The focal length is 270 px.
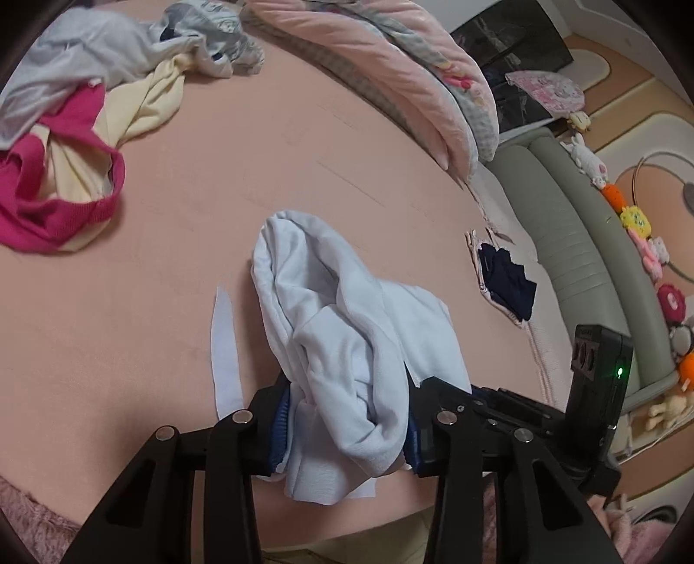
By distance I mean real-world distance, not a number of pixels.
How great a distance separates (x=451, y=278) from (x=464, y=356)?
12.7cm

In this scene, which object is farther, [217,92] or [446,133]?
[446,133]

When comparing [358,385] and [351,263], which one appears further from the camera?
[351,263]

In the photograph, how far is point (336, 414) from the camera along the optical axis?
81 millimetres

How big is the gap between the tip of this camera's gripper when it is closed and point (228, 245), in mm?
118

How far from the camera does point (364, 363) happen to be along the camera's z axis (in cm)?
9.2

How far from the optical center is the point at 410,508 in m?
0.17

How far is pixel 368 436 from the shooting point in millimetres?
78

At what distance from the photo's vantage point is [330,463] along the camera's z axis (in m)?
0.09

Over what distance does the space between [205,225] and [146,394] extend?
12.1cm

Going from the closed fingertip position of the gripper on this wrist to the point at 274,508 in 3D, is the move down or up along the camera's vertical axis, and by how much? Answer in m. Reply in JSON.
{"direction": "down", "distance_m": 0.092}

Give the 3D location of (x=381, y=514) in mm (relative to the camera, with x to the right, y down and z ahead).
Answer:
(30, 171, 156)

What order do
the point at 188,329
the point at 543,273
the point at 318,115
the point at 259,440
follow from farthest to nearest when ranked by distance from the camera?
the point at 543,273, the point at 318,115, the point at 188,329, the point at 259,440

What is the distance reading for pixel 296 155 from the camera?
0.28 m

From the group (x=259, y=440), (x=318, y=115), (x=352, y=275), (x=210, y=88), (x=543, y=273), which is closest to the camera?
(x=259, y=440)

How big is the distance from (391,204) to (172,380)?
344 mm

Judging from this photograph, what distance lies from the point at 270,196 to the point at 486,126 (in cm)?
79.9

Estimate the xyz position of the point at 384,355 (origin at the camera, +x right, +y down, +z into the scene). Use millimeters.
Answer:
(14, 20, 90)

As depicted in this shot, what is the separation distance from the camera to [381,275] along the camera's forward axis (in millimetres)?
278

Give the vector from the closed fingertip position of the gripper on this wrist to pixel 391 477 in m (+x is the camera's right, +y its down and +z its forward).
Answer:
(0.040, 0.112, 0.047)

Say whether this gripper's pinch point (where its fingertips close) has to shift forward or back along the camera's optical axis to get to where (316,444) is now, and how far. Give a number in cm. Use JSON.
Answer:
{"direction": "back", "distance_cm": 3.8}

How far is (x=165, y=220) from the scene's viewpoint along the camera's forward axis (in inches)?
5.89

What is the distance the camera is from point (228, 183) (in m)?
0.20

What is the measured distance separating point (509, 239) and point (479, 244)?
0.44 meters

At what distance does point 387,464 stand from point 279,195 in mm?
228

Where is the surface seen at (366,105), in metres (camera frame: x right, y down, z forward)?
(0.061, -0.492, 0.562)

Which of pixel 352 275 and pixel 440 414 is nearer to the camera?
pixel 440 414
